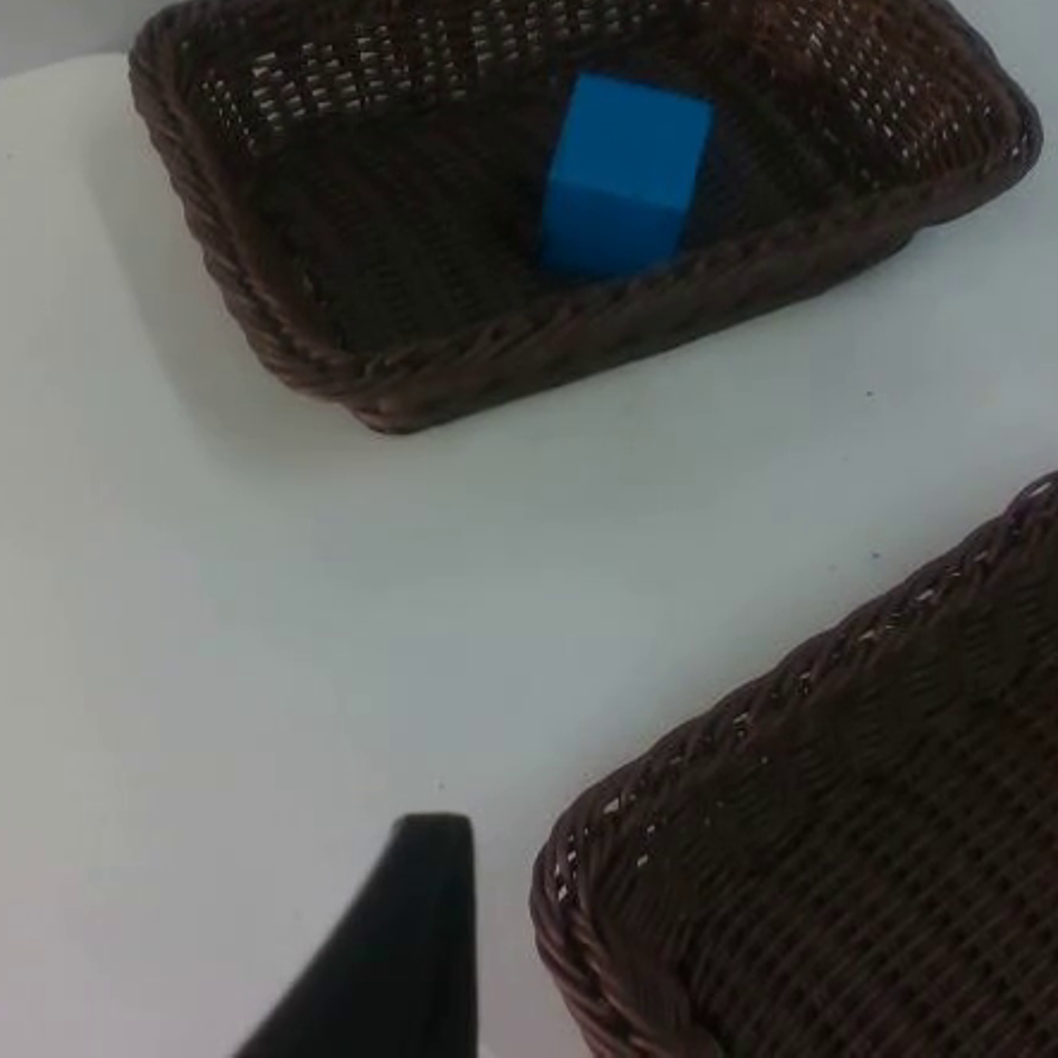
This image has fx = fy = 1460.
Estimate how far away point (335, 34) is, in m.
0.558
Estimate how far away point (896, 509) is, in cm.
51.6
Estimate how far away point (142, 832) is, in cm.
44.4
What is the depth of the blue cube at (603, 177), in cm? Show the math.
Real size: about 4.9 cm
Endpoints: (552, 165), (691, 200)
Apparent size = sqrt((691 - 552)^2 + (200 - 165)^2) = 143 px
Depth = focal length * real size / apparent size = 1460 * 4.9 / 143 = 50.0 cm
